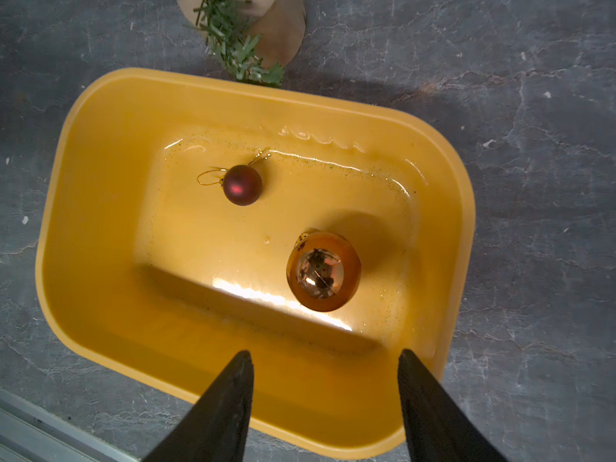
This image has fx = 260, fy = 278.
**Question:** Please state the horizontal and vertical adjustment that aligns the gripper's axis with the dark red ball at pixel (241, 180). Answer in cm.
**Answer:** left by 6.2 and up by 3.3

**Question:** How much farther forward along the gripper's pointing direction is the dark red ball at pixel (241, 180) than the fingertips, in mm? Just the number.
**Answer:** 114

